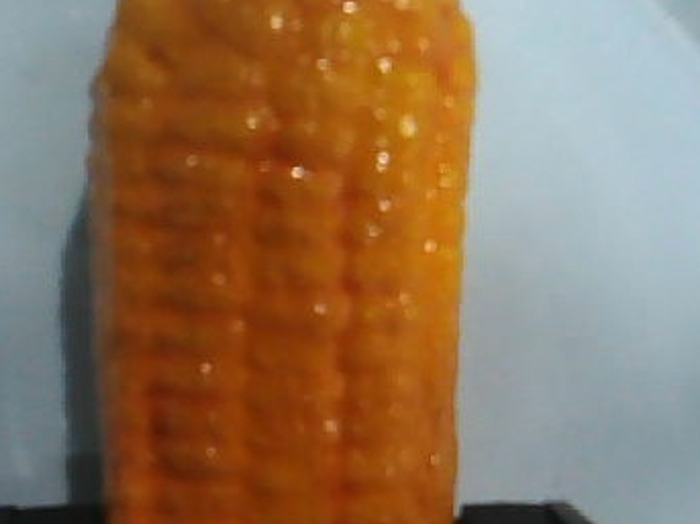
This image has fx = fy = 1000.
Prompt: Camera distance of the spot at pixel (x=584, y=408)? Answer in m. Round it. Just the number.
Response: 0.15

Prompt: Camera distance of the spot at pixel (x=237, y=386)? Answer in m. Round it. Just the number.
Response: 0.10

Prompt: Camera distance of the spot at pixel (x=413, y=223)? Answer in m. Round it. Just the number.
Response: 0.10

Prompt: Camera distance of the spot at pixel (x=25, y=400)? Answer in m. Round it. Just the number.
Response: 0.13

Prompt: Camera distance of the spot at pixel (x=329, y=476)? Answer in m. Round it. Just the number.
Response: 0.10

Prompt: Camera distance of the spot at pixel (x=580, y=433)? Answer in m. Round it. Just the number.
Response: 0.15

